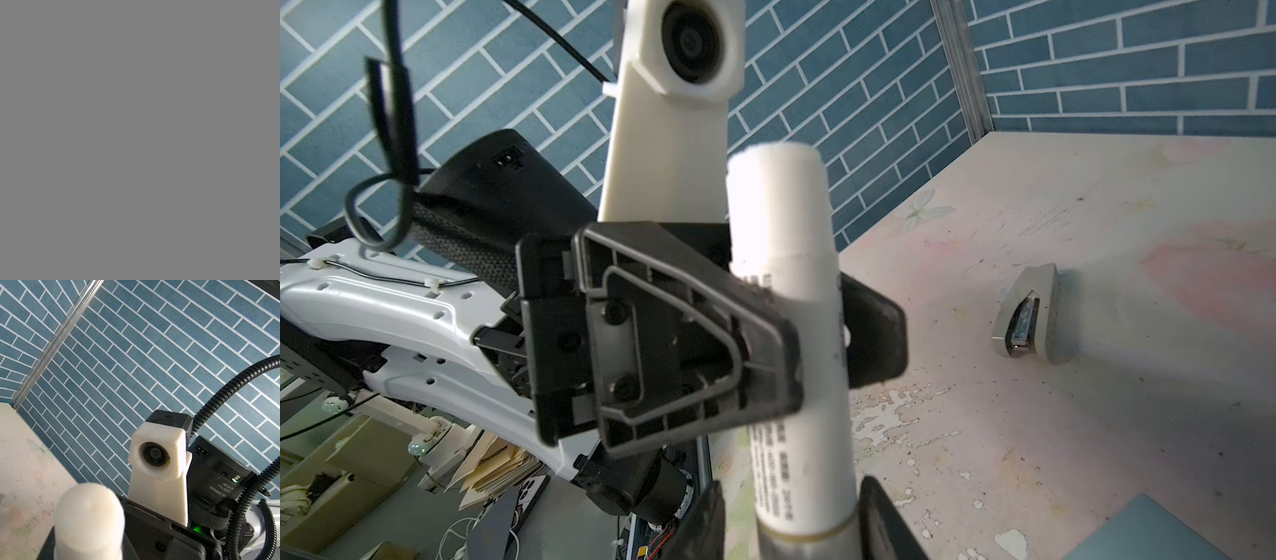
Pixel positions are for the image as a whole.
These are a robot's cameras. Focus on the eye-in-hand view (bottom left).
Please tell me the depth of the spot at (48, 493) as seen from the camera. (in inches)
about 19.4 inches
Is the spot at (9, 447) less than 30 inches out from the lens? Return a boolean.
true
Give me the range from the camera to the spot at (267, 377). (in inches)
about 27.5 inches
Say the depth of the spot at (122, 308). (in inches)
about 28.0 inches
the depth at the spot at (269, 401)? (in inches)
about 27.5 inches
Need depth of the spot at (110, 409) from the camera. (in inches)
about 28.2 inches
